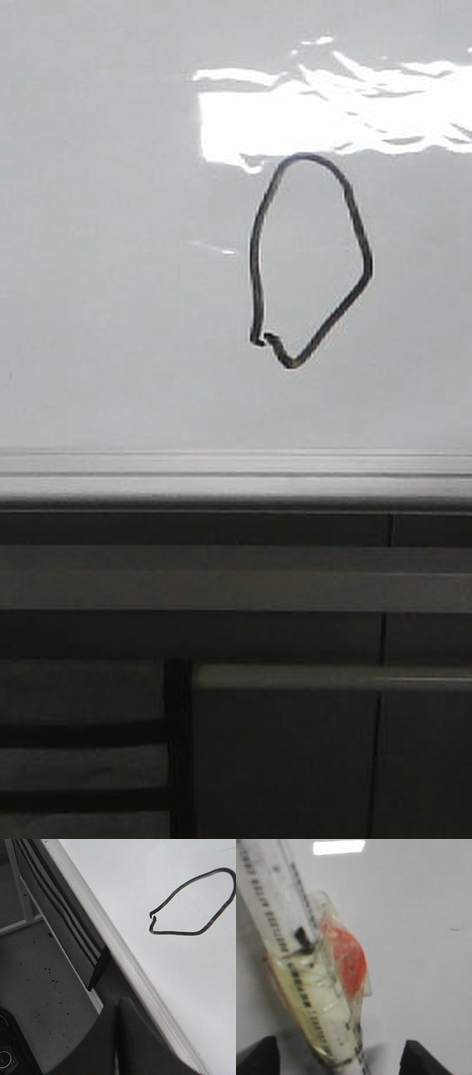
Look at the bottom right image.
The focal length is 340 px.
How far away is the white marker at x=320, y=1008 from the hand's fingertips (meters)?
0.033 meters
